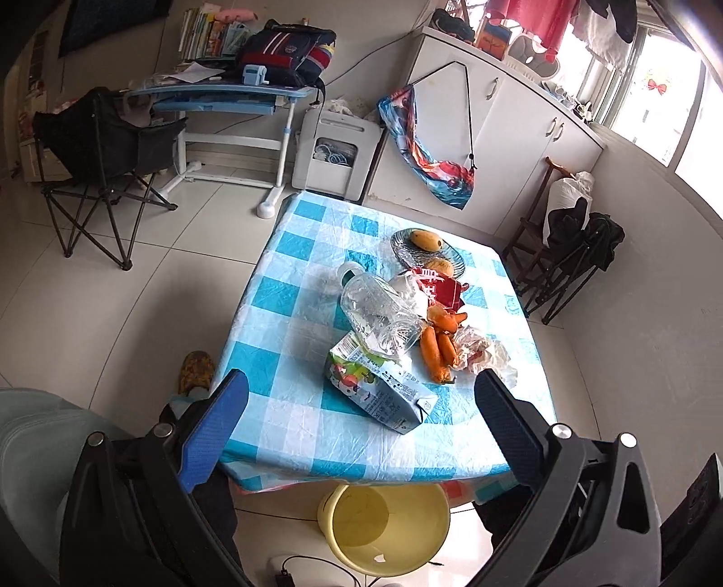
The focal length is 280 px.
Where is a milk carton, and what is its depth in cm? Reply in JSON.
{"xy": [379, 390], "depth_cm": 27.9}
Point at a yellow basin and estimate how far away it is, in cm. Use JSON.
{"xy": [384, 528], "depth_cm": 47.1}
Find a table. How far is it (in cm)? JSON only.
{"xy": [289, 433], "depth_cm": 25.1}
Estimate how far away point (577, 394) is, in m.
0.981
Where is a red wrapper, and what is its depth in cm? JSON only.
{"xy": [436, 289], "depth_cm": 42.4}
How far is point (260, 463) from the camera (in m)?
0.233
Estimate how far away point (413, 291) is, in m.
0.363
